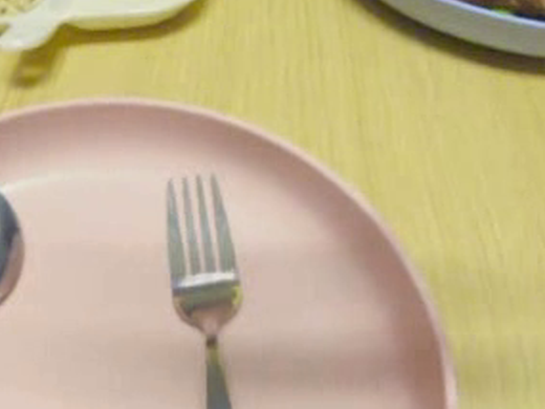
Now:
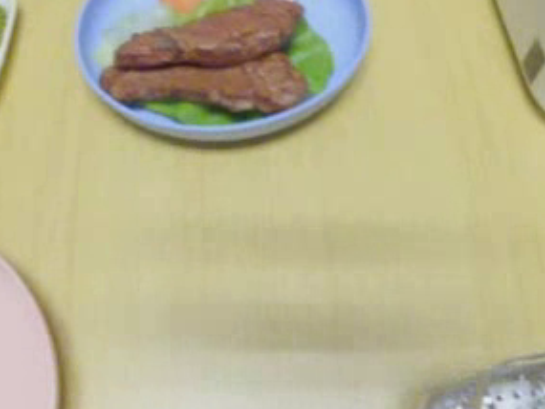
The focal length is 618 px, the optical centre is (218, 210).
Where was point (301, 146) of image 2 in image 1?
out of view
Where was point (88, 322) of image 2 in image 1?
[431, 281]
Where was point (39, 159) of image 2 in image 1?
[291, 61]
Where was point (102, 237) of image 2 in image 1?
[422, 160]
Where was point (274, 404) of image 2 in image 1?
out of view
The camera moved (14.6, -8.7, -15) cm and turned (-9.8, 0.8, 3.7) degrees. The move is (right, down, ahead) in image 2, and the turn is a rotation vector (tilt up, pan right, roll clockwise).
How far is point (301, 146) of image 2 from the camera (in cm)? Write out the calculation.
Same point in image 1: out of view, so can't triangulate
Depth ≈ 39.4 cm
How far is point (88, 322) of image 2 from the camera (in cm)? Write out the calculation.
Same point in image 1: (431, 281)
Lens distortion: too large to triangulate
Depth ≈ 35.1 cm
